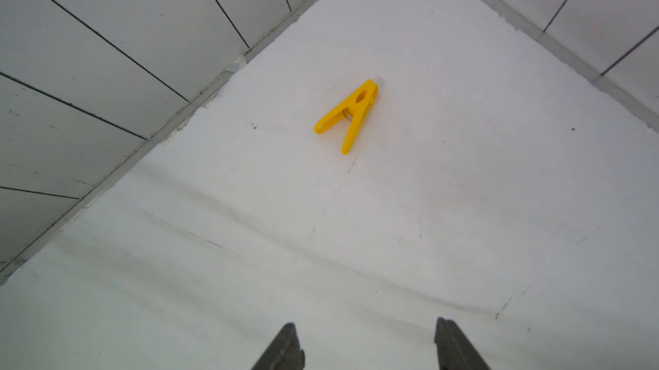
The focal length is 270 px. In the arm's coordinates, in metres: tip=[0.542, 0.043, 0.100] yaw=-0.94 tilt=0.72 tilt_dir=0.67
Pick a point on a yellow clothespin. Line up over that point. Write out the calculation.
Yellow clothespin: at (354, 107)
Going straight down, the gripper lands at: (364, 293)
Error right in the picture ≈ -0.006 m
Error up in the picture ≈ 0.126 m
Picture right, in the arm's axes = (cos(yaw), sin(yaw)) = (cos(-0.94), sin(-0.94)) = (0.590, -0.808)
Picture up, in the arm's axes = (-sin(yaw), cos(yaw)) = (0.808, 0.590)
Move = error right × picture right + error up × picture up = -0.006 × (0.590, -0.808) + 0.126 × (0.808, 0.590) = (0.098, 0.079) m
Goal = tip + move = (0.542, 0.043) + (0.098, 0.079) = (0.640, 0.122) m
Length of the move = √(0.098² + 0.079²) = 0.126 m
Lined up already (within 0.02 m)? 0.126 ≥ 0.02, so no
